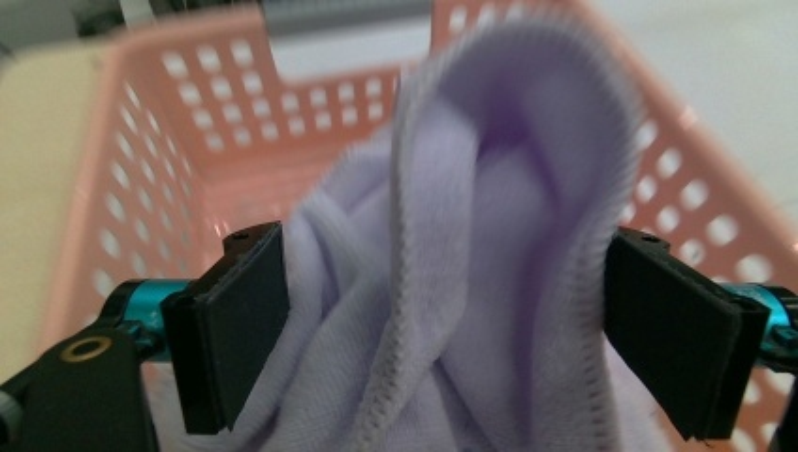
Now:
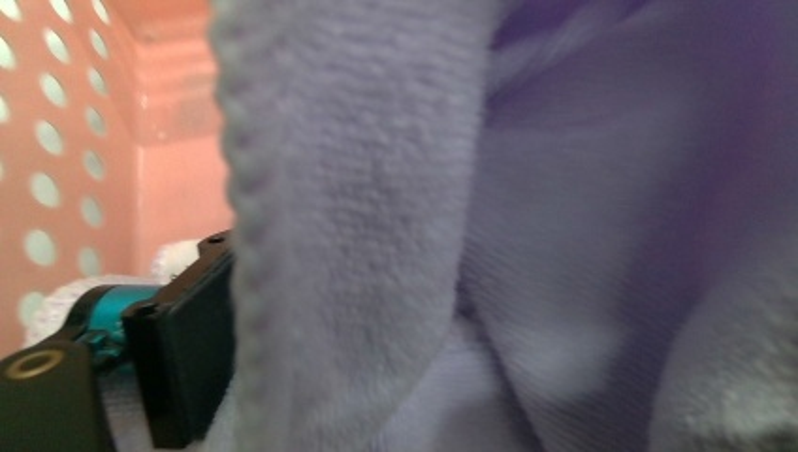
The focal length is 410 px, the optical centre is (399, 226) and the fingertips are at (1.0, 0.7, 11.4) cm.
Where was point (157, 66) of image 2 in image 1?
[216, 198]
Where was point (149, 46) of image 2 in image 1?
[212, 185]
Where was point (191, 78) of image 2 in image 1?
[239, 206]
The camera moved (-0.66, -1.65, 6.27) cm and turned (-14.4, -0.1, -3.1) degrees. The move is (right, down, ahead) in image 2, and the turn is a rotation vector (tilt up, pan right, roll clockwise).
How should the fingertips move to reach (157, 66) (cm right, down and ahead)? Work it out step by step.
Match in image 1: (216, 198)
Lens distortion: small
Corrected for the turn = (216, 198) rotated by (14.4, 0.1, 3.1) degrees = (212, 80)
Disparity in x = 212 − 157 = 55 px
Pixels from centre = 212 − 399 = -187 px
Depth = (focal length × move right − pixels from centre × move ahead) / disparity = (410 × (-0.66) − (-187) × 6.27) / 55 = (-270.6 − (-1172.49)) / 55 = 901.89 / 55 = 16.4 cm
Right of the camera = (x − centre x) × depth / focal length = (157 − 399) × 16.4 / 410 = -9.7 cm
Down from the camera = (y − centre y) × depth / focal length = (66 − 226) × 16.4 / 410 = -6.4 cm
From the fingertips = (right, down, depth) − fingertips = (-9.7, -6.4, 16.4) − (1.0, 0.7, 11.4) = (-10.7, -7.1, 5.0) cm
Between the fingers? no
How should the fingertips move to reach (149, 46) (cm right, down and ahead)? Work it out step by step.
Match in image 1: (212, 185)
Lens distortion: small
Corrected for the turn = (212, 185) rotated by (14.4, 0.1, 3.1) degrees = (207, 65)
Disparity in x = 207 − 149 = 58 px
Pixels from centre = 207 − 399 = -192 px
Depth = (focal length × move right − pixels from centre × move ahead) / disparity = (410 × (-0.66) − (-192) × 6.27) / 58 = (-270.6 − (-1203.84)) / 58 = 933.24 / 58 = 16.1 cm
Right of the camera ≈ -10.0 cm
Down from the camera ≈ -7.1 cm
From the fingertips = (right, down, depth) − fingertips = (-10.0, -7.1, 16.1) − (1.0, 0.7, 11.4) = (-11.0, -7.8, 4.7) cm
Between the fingers? no
